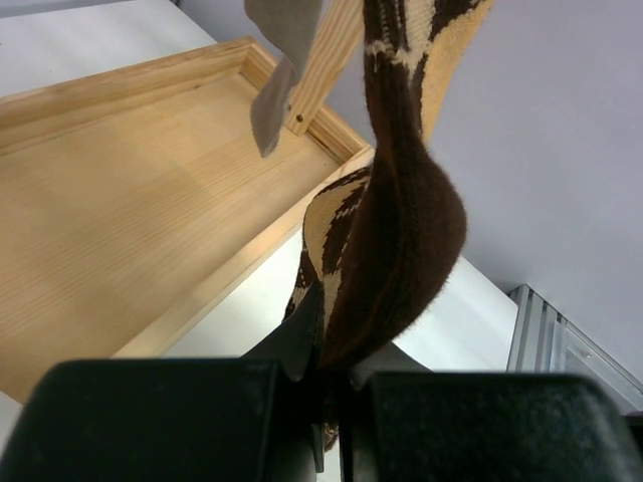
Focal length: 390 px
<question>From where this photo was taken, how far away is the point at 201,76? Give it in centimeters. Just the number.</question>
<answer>48.6</answer>
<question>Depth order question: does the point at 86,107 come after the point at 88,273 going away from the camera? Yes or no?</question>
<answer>Yes</answer>
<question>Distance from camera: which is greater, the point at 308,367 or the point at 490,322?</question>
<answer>point at 490,322</answer>
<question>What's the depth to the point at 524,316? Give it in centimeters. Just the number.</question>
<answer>57.3</answer>
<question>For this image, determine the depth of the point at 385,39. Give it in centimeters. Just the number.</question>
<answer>5.7</answer>
